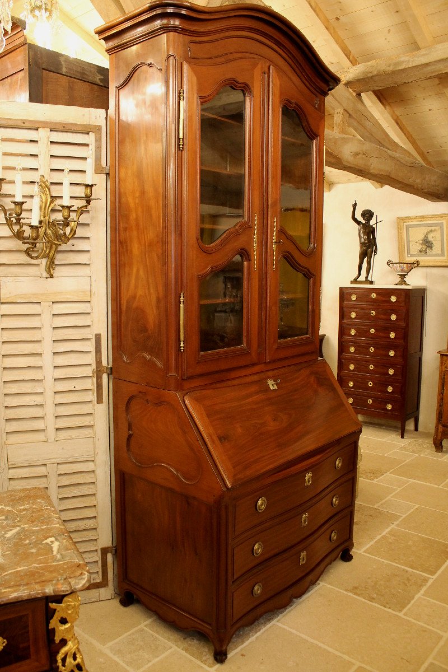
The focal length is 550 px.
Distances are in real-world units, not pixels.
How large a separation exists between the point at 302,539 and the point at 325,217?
13.5 ft

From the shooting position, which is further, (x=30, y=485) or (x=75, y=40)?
(x=75, y=40)

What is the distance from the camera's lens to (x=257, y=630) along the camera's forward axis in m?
2.19

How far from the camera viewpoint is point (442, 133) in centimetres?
455

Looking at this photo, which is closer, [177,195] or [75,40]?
[177,195]

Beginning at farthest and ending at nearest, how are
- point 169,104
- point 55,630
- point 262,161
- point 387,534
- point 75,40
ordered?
point 75,40, point 387,534, point 262,161, point 169,104, point 55,630

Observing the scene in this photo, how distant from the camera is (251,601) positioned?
6.81ft

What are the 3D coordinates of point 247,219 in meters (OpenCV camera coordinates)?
(0.09, -0.46, 2.18)

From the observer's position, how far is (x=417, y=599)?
8.00 feet

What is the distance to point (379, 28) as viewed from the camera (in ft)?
12.4

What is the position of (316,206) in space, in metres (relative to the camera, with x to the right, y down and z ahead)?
(0.44, -0.62, 2.61)

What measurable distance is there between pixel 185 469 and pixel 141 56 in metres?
1.49

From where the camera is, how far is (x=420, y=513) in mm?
3330

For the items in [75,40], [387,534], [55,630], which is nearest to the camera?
[55,630]

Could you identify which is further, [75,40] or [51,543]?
[75,40]

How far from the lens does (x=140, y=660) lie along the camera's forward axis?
6.56ft

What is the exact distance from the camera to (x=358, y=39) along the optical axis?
12.9 feet

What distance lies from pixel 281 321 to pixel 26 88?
142 cm

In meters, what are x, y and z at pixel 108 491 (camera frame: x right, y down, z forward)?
(-0.49, 0.66, 2.34)

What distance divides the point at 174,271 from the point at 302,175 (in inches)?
37.1

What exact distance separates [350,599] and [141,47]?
94.5 inches

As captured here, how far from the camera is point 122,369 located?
7.27 ft

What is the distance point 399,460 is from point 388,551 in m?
1.53
